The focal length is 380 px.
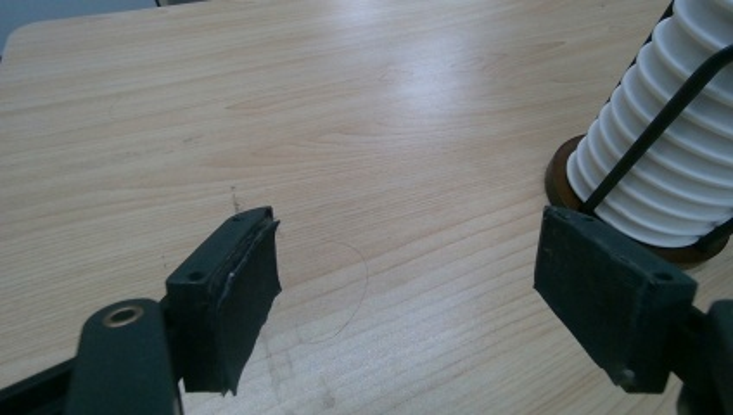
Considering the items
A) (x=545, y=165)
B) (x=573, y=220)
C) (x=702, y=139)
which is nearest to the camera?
(x=573, y=220)

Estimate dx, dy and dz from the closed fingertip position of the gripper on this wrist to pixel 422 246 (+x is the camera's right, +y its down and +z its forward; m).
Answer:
(0.023, 0.015, 0.105)

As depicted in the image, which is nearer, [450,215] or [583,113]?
[450,215]

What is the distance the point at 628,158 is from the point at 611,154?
1.9 cm

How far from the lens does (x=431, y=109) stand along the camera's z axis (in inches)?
11.55

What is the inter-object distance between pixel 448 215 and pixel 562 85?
18.4 cm

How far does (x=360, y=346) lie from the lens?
0.18 m

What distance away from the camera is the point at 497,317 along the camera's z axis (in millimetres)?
195

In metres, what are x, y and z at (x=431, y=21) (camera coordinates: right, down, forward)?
(0.065, -0.189, 0.379)

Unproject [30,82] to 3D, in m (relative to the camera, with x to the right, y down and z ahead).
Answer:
(-0.266, -0.099, 0.295)

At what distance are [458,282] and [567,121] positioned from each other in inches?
6.88

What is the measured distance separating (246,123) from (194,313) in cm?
23.2

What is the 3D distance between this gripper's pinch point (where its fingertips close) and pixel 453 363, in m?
0.10

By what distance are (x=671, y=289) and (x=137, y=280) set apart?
0.22 m

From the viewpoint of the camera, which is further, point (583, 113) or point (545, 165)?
point (583, 113)

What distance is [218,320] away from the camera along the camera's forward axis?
0.221 ft

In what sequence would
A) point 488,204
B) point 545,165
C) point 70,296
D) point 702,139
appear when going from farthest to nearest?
1. point 545,165
2. point 488,204
3. point 70,296
4. point 702,139

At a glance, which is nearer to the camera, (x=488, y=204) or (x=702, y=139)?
(x=702, y=139)

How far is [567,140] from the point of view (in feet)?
0.92

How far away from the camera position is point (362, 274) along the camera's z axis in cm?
20.6

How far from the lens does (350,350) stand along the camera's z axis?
18.2cm

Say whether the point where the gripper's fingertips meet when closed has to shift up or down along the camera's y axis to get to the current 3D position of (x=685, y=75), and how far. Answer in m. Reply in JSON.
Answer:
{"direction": "up", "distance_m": 0.064}

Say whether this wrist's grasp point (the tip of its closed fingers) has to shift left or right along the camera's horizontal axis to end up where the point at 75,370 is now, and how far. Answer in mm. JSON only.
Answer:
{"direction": "left", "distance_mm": 51}

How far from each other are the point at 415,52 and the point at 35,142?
0.989 ft

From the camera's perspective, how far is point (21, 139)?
25.7cm

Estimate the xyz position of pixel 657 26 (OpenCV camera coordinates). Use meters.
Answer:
(0.139, -0.086, 0.178)

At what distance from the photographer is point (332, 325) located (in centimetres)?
18.9
